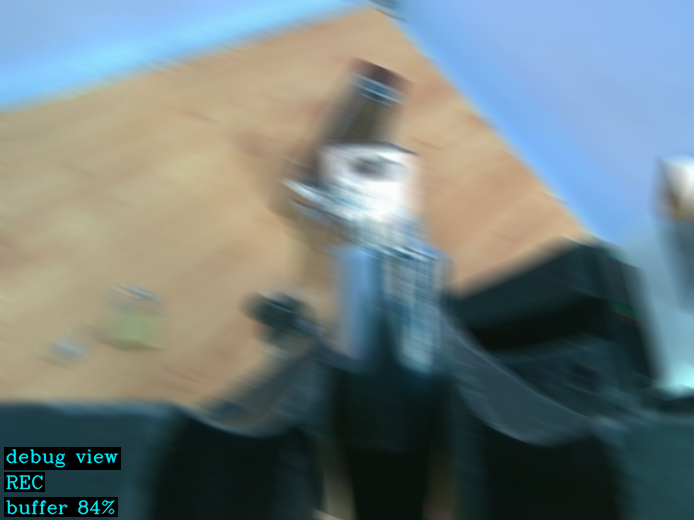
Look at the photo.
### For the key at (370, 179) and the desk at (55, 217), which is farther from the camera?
desk

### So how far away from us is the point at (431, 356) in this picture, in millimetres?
98

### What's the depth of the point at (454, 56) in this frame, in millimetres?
810

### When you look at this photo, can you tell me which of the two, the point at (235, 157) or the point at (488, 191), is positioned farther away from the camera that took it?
point at (488, 191)

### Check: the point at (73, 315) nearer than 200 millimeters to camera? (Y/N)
N

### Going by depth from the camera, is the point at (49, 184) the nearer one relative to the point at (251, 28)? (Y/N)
Y

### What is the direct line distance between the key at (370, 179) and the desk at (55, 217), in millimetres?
484

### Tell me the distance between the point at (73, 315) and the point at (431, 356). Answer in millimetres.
446

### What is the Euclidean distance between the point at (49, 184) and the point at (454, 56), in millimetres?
643

